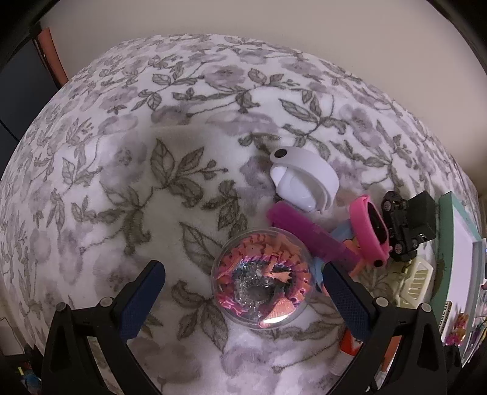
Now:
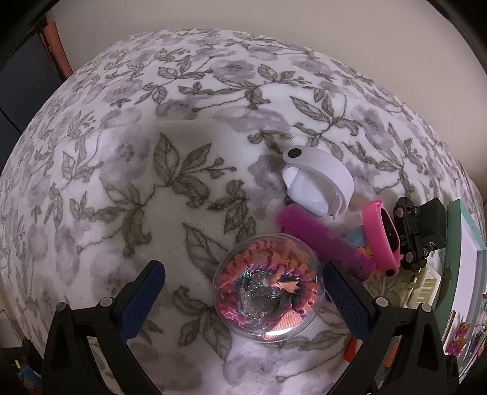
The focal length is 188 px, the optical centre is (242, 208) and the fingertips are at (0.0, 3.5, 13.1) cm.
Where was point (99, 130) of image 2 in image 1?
[98, 136]
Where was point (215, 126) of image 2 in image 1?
[208, 130]
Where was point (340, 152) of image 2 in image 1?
[326, 151]
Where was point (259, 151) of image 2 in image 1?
[249, 152]
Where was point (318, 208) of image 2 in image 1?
[306, 204]
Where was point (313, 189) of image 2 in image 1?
[300, 186]
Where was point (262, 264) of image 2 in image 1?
[255, 255]
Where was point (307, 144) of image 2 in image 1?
[294, 145]
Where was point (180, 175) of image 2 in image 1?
[176, 177]
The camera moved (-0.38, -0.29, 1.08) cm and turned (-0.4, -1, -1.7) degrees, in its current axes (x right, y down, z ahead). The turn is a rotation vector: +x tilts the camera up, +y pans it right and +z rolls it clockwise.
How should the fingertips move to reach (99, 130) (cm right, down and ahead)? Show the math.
Match in image 1: (98, 136)
Lens distortion: too large to triangulate
Depth by eye ≈ 15.6 cm
Right of the camera ≈ -16.6 cm
Down from the camera ≈ -9.1 cm
Offset = (right, down, depth) - fingertips = (-16.6, -9.1, 15.6) - (0.0, 3.5, 13.1) = (-16.6, -12.6, 2.5) cm
Would closing now pinch that exact spot? no
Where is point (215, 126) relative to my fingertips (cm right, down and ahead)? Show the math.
Match in image 1: (208, 130)
Lens distortion: small
Corrected for the turn = (208, 130) rotated by (0.4, 1, 1.7) degrees = (214, 128)
Disparity in y = 128 - 126 = 2 px, too small to triangulate
Depth by eye ≈ 15.7 cm
Right of the camera ≈ -2.4 cm
Down from the camera ≈ -7.5 cm
Offset = (right, down, depth) - fingertips = (-2.4, -7.5, 15.7) - (0.0, 3.5, 13.1) = (-2.4, -11.0, 2.6) cm
Would closing now pinch that exact spot? no
